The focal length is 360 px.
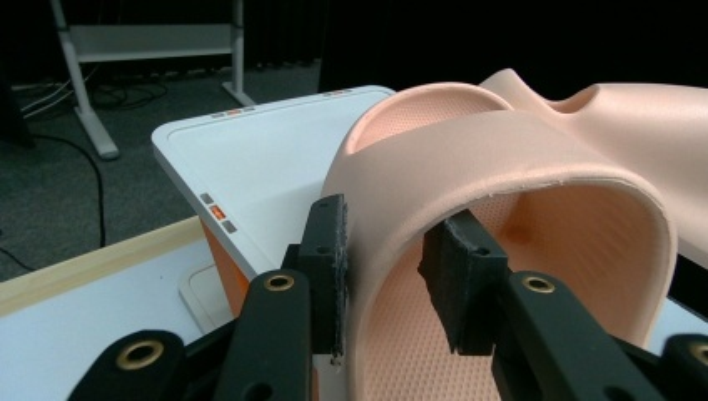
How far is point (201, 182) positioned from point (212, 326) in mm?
162

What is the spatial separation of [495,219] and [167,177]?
5.043ft

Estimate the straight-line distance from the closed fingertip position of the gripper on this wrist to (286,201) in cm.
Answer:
11.6

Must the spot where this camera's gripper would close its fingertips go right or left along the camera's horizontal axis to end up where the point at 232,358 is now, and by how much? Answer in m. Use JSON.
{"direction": "left", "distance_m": 0.027}

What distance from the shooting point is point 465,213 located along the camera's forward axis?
89 millimetres

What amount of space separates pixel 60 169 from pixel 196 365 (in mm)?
1722

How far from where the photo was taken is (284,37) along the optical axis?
2439mm

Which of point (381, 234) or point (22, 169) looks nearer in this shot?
point (381, 234)

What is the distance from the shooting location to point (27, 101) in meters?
1.654

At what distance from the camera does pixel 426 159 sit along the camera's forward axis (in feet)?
0.314

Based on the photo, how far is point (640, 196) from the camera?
3.66 inches

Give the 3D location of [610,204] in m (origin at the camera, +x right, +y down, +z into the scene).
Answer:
(0.084, 0.001, 0.118)

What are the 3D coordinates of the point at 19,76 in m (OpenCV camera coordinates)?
(-1.554, -0.580, 1.674)

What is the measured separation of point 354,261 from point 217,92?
2.242 m

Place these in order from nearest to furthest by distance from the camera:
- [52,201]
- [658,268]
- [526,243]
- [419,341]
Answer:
1. [658,268]
2. [419,341]
3. [526,243]
4. [52,201]

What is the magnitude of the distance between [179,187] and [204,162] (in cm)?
2.2

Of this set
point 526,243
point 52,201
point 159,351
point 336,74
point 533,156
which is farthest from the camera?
point 336,74

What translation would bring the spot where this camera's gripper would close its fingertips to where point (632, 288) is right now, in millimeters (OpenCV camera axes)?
(82, 21, 5)

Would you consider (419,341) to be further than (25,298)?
No

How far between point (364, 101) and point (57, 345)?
333 mm

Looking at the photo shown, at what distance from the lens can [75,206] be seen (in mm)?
1264

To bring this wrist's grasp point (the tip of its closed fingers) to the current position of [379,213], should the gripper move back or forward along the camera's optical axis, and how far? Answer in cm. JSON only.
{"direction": "back", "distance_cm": 2.1}

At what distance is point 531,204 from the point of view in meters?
0.167

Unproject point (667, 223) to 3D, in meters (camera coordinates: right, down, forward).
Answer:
(0.085, 0.006, 0.098)

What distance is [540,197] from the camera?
0.537ft

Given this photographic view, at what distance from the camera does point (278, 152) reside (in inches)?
10.06

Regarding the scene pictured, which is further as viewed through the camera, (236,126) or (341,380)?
(236,126)
